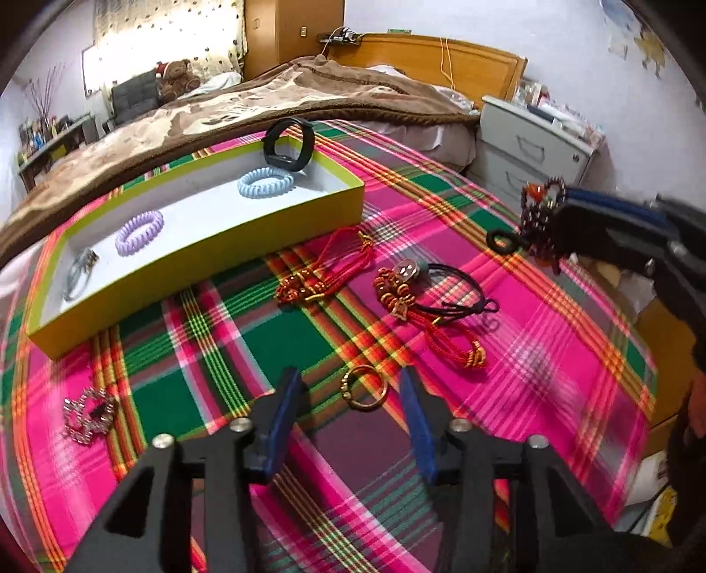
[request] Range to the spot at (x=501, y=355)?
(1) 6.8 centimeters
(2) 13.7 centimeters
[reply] (2) 13.7 centimeters
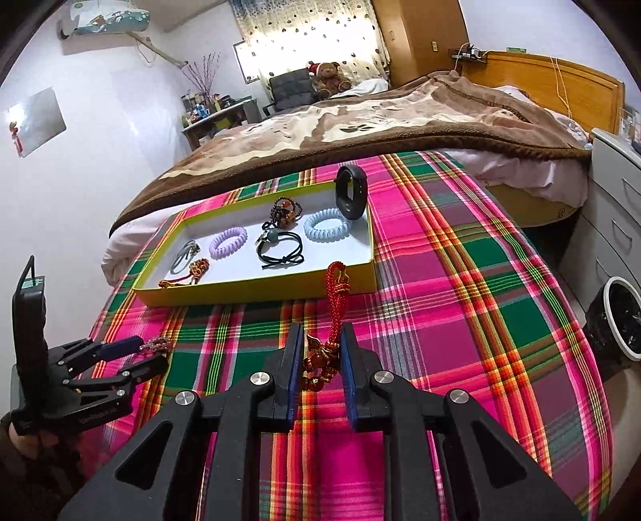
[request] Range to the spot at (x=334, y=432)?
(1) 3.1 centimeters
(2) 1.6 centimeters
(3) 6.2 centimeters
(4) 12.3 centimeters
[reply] (4) 12.3 centimeters
